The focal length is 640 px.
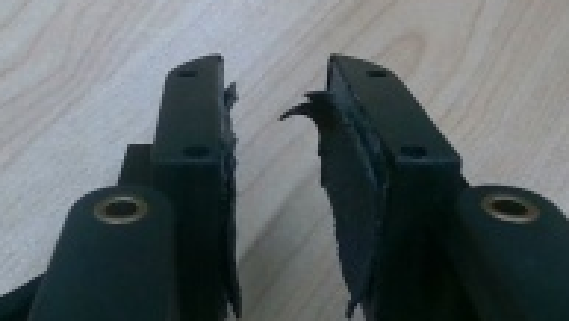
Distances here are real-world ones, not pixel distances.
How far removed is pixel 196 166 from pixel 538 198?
0.131 ft

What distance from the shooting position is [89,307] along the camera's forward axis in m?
0.059

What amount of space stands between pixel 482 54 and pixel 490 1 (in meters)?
0.016

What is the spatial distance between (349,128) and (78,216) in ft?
0.137

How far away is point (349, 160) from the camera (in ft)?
0.307

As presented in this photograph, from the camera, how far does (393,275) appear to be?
0.083 metres

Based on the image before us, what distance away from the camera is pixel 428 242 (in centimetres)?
8.1

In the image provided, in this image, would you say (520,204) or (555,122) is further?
(555,122)

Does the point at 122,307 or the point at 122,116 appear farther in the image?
the point at 122,116

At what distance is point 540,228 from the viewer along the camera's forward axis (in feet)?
0.238

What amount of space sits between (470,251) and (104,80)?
9.5cm

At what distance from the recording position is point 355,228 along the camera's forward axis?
91mm

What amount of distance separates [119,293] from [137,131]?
78 millimetres

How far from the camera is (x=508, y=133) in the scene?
0.462 ft

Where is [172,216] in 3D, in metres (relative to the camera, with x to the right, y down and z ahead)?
(-0.013, 0.006, 0.072)

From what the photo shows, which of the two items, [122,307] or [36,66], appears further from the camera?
[36,66]

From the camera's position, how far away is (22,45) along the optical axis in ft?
0.466

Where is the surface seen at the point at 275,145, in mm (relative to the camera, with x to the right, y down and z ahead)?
(-2, -3, 136)

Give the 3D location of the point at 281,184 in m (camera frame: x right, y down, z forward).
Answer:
(-0.001, 0.005, 0.133)

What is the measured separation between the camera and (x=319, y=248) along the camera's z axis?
0.420 ft
